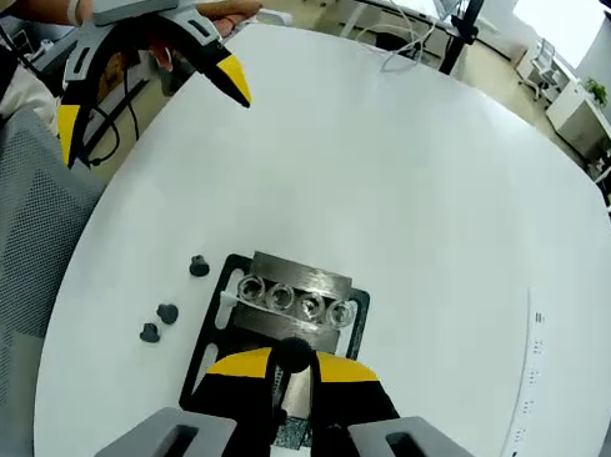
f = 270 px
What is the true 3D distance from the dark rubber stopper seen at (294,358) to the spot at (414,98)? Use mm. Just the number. 446
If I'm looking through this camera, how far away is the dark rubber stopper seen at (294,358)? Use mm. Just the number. 114
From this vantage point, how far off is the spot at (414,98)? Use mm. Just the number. 394
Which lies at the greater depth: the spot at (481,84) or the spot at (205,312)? spot at (481,84)
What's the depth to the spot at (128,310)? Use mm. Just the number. 203
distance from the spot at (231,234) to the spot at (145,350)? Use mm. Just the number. 142
